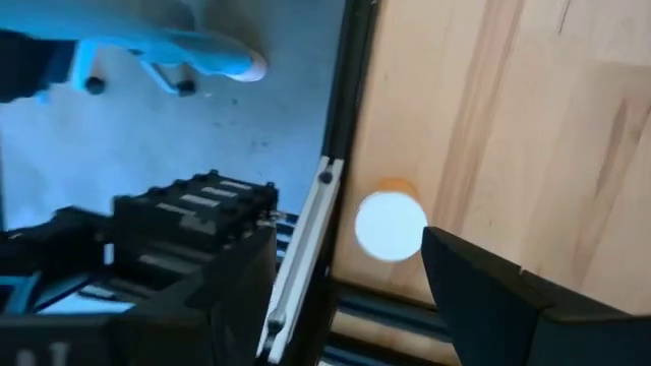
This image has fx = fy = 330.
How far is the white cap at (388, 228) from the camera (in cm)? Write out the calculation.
Real size: about 4.4 cm
Edge pixels: (381, 260), (398, 192)
Size in pixels = sqrt((398 - 381)^2 + (260 - 192)^2) = 70 px
Depth = focal length * real size / size in pixels = 330 * 4.4 / 70 = 20.7 cm
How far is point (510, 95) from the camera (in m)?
0.232
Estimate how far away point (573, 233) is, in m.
0.239
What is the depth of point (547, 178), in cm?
23.6
